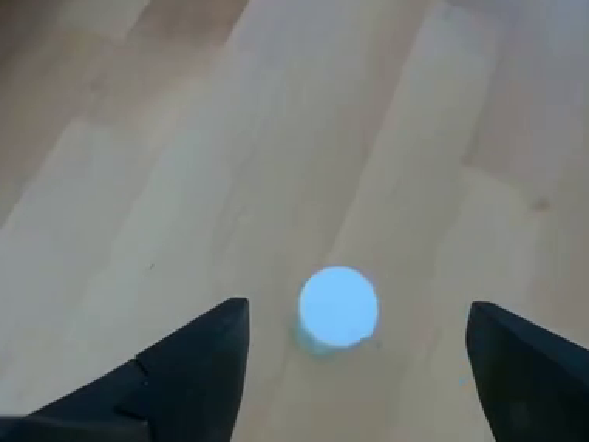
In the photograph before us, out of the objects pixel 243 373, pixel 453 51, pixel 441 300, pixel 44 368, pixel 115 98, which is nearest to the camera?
pixel 243 373

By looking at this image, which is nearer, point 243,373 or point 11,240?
point 243,373

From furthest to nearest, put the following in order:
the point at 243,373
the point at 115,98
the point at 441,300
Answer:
1. the point at 115,98
2. the point at 441,300
3. the point at 243,373

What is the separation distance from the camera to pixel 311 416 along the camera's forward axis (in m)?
0.207

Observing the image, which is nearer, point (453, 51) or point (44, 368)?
point (44, 368)

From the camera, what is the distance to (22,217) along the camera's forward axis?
0.750 ft

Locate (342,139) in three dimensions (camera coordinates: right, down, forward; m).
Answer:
(0.025, -0.041, 0.255)

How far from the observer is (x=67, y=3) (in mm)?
271

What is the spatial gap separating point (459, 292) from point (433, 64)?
128 mm

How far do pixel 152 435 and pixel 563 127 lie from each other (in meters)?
0.276

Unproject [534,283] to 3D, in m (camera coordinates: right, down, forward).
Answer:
(0.116, 0.030, 0.235)

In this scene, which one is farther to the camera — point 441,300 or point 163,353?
point 441,300

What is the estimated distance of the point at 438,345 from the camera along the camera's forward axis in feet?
0.725

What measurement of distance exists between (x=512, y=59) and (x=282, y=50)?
131 mm

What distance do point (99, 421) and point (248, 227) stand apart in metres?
0.177

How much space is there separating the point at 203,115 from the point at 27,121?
83 millimetres

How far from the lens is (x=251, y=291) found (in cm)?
22.4

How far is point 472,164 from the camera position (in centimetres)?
25.5

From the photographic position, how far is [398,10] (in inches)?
11.32

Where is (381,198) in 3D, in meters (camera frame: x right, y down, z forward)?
(0.043, -0.011, 0.245)

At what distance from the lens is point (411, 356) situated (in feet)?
0.717

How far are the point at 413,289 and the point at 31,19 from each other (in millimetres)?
237

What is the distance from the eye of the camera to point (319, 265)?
0.230 metres
